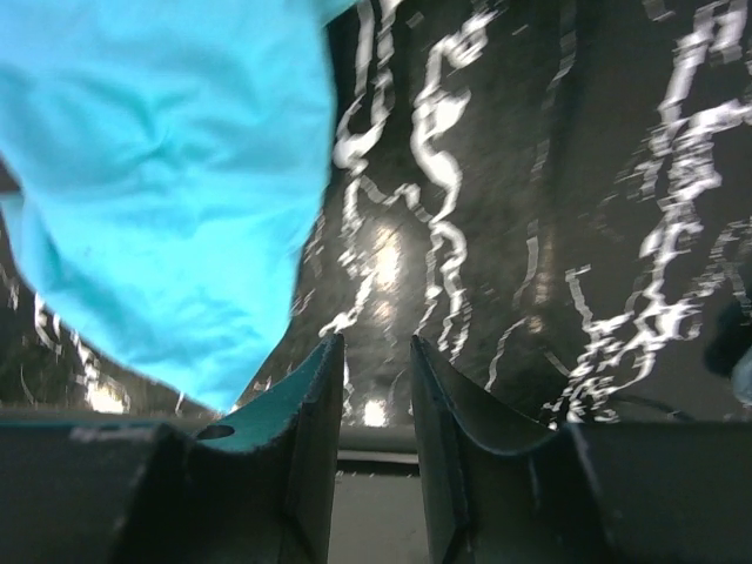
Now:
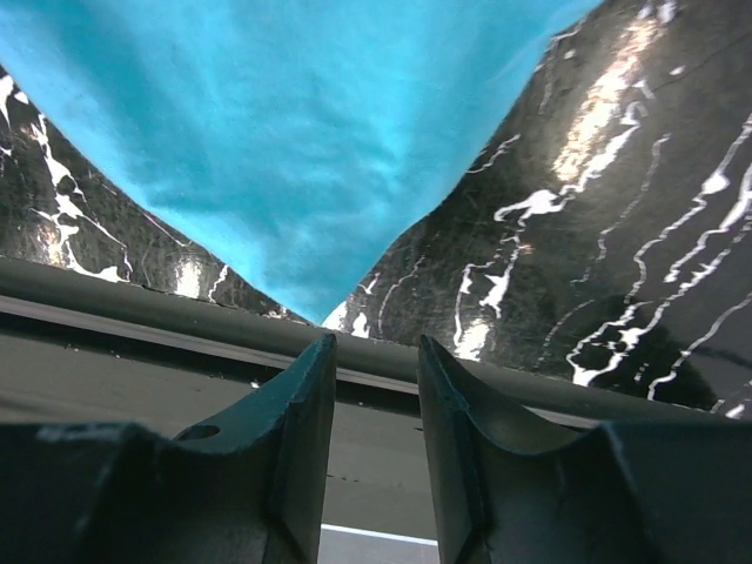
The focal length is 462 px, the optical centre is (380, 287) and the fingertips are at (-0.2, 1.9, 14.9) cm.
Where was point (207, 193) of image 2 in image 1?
[156, 352]
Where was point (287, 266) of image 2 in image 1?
[204, 384]
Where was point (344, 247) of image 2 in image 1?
[235, 367]
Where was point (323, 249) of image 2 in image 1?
[223, 371]
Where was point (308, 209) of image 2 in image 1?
[210, 351]
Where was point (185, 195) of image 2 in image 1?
[145, 355]
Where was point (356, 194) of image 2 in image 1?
[234, 338]
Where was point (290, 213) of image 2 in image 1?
[201, 355]
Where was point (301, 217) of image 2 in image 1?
[207, 356]
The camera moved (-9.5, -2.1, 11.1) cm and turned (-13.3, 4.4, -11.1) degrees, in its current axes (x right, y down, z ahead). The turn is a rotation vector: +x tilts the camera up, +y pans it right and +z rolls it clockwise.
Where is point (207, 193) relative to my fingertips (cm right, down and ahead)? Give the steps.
Same point in image 1: (156, 352)
Lens distortion: small
Without the rotation = (156, 352) rotated by (13.3, -4.4, 11.1) degrees = (111, 195)
Shift in x = 111 - 207 = -96 px
Pixels from centre = 111 - 380 = -269 px
Depth = (focal length * move right - pixels from centre * move ahead) / shift = (462 * (-9.5) - (-269) * 11.1) / (-96) = (-4389 - (-2985.9)) / (-96) = -1403.1 / (-96) = 14.6 cm
Right of the camera = (x - centre x) * depth / focal length = (207 - 380) * 14.6 / 462 = -5.5 cm
Down from the camera = (y - centre y) * depth / focal length = (193 - 287) * 14.6 / 462 = -3.0 cm
From the fingertips = (right, down, depth) - fingertips = (-5.5, -3.0, 14.6) - (-0.2, 1.9, 14.9) = (-5.3, -4.9, -0.3) cm
Between the fingers? no
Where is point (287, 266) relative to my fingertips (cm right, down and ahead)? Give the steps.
Same point in image 1: (204, 384)
Lens distortion: small
Without the rotation = (204, 384) rotated by (13.3, -4.4, 11.1) degrees = (159, 238)
Shift in x = 159 - 287 = -128 px
Pixels from centre = 159 - 380 = -221 px
Depth = (focal length * move right - pixels from centre * move ahead) / shift = (462 * (-9.5) - (-221) * 11.1) / (-128) = (-4389 - (-2453.1)) / (-128) = -1935.9 / (-128) = 15.1 cm
Right of the camera = (x - centre x) * depth / focal length = (287 - 380) * 15.1 / 462 = -3.0 cm
Down from the camera = (y - centre y) * depth / focal length = (266 - 287) * 15.1 / 462 = -0.7 cm
From the fingertips = (right, down, depth) - fingertips = (-3.0, -0.7, 15.1) - (-0.2, 1.9, 14.9) = (-2.8, -2.6, 0.2) cm
Between the fingers? no
